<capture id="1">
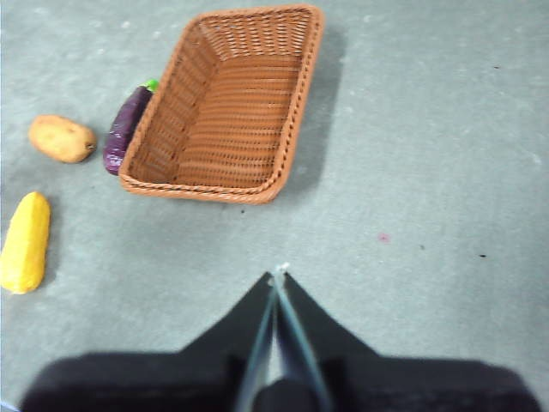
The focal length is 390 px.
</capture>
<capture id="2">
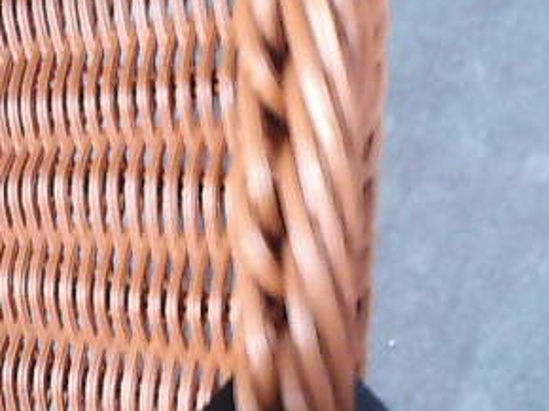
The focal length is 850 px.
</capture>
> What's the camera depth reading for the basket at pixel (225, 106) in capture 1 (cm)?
~51.6 centimetres
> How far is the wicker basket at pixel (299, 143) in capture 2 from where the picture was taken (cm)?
~9.8 centimetres
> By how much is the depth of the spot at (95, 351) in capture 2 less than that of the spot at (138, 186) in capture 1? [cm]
21.7 centimetres
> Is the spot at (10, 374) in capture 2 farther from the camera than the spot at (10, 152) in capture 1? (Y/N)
N
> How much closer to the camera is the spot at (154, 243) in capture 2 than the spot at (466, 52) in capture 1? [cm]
28.8 centimetres
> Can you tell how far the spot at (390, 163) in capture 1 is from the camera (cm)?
~42.8 centimetres
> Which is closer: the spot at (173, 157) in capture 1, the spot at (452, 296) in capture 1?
the spot at (452, 296) in capture 1
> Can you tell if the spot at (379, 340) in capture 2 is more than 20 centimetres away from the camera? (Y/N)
Y
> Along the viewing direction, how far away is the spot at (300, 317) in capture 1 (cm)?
~9.4 centimetres
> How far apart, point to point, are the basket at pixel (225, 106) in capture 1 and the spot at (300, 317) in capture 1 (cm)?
~45.8 centimetres
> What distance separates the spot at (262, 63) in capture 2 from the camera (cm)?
~10.0 centimetres
